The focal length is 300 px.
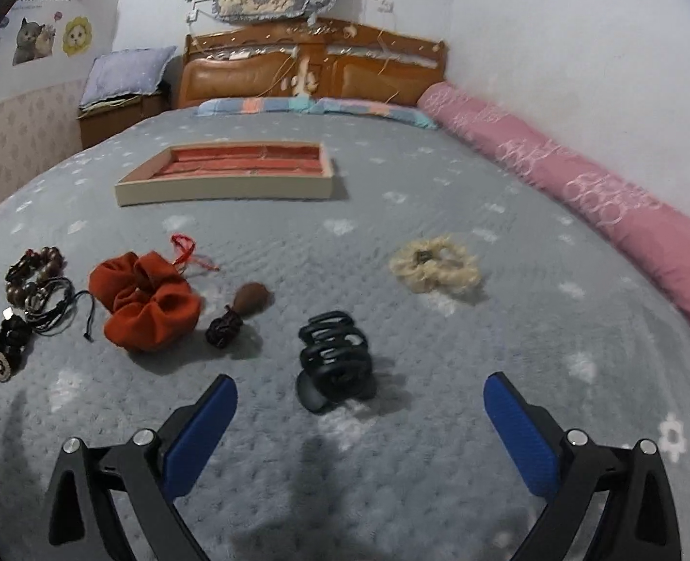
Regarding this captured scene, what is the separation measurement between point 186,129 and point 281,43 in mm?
1166

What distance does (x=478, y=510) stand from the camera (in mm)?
104

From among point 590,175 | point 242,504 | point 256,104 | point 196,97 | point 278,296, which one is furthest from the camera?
point 196,97

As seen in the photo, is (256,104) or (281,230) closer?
(281,230)

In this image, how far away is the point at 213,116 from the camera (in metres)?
1.210

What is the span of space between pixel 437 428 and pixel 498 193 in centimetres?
54.6

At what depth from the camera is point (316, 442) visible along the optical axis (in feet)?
0.458

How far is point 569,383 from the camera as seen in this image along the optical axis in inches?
6.68

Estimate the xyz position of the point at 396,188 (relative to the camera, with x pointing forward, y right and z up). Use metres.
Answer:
(0.469, 0.083, 0.151)

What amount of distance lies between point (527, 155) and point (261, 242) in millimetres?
852

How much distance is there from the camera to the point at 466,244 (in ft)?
1.111

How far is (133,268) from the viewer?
18.8 centimetres

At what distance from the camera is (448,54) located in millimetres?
1570

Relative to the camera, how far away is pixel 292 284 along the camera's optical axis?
0.248 metres

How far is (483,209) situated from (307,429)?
43.9 cm

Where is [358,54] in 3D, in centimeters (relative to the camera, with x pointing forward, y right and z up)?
(156.9, 6.7, 150.7)

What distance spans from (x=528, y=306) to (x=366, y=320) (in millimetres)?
162

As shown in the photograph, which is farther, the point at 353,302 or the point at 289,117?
the point at 289,117

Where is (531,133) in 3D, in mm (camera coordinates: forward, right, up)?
(862, 693, 560)

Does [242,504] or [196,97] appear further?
[196,97]

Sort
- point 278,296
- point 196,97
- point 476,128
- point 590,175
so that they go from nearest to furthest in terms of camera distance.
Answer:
point 278,296, point 590,175, point 476,128, point 196,97

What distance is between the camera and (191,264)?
25.5 centimetres

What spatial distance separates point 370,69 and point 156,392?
2.024 m
